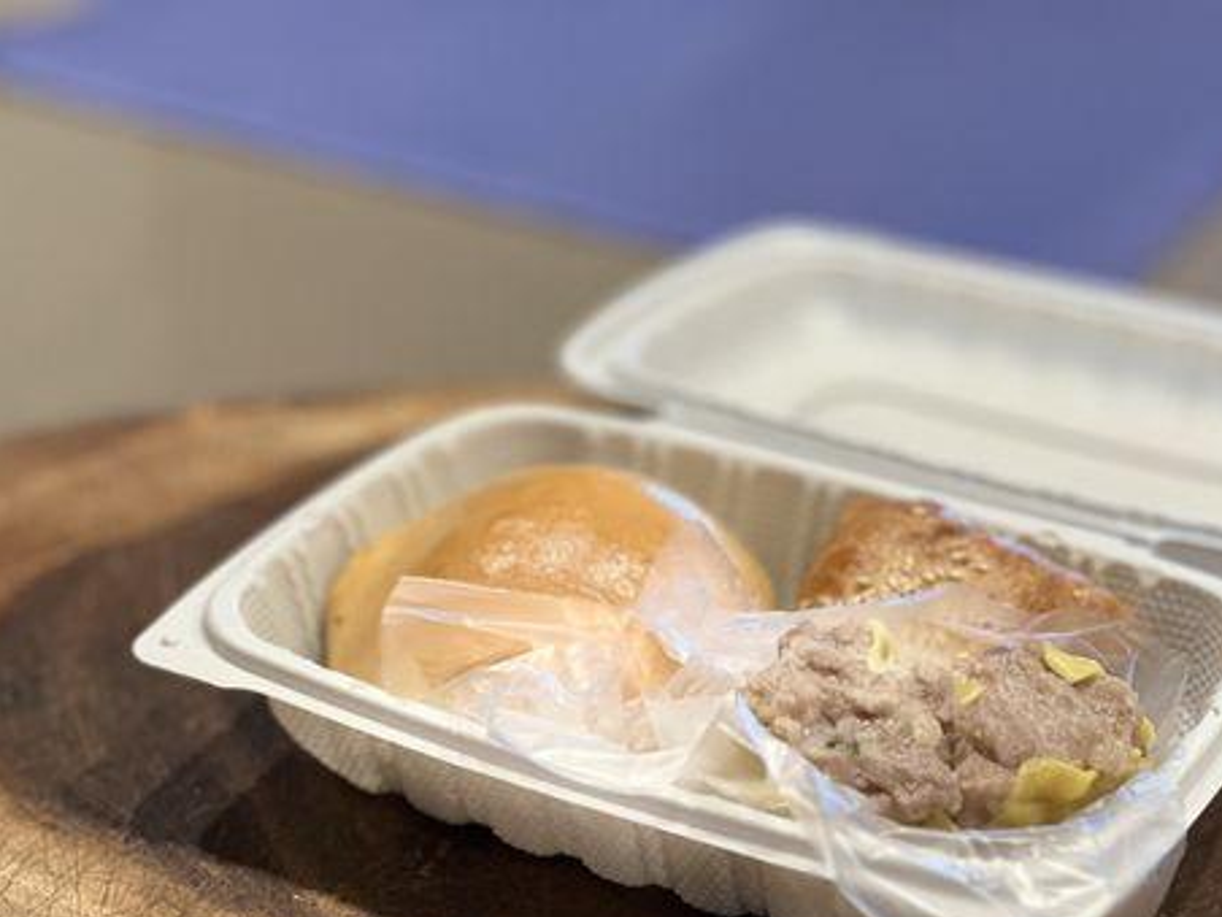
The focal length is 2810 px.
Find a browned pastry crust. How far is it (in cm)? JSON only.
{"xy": [525, 553], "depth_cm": 51.5}
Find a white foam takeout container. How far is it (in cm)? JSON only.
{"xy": [817, 431], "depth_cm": 58.7}
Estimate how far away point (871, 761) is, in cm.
45.3
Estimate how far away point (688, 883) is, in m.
0.482
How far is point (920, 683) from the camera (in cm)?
46.6
